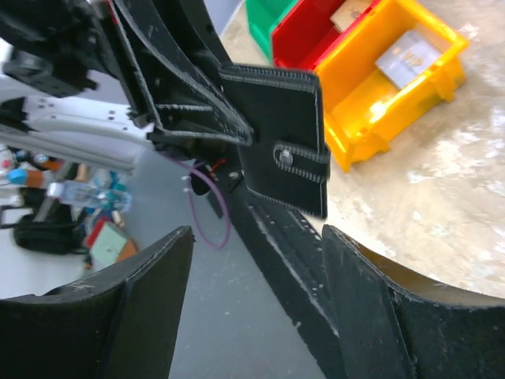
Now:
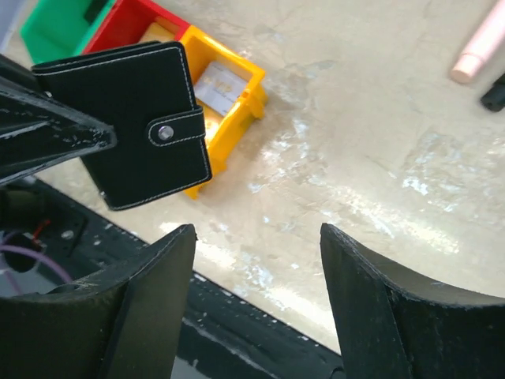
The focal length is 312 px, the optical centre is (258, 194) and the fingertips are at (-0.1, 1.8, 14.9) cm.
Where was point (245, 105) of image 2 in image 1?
[430, 81]
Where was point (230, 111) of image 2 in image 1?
[408, 86]
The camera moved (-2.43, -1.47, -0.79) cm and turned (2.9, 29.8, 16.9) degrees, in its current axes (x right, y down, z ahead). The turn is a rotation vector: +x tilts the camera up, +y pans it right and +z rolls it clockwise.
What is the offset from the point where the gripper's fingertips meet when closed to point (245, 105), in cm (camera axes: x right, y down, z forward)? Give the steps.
In image 1: (430, 81)
Lens distortion: small, but the point shifts too little to triangulate reliably
Depth ≈ 36.0 cm
Right of the camera = (x - centre x) × depth / focal length = (245 - 258) × 36.0 / 312 = -1.5 cm
Down from the camera = (y - centre y) × depth / focal length = (105 - 194) × 36.0 / 312 = -10.3 cm
From the fingertips = (right, down, depth) - fingertips = (-1.5, -10.3, 36.0) - (-0.1, 1.8, 14.9) = (-1.4, -12.1, 21.1) cm
Would closing now pinch that exact spot? no
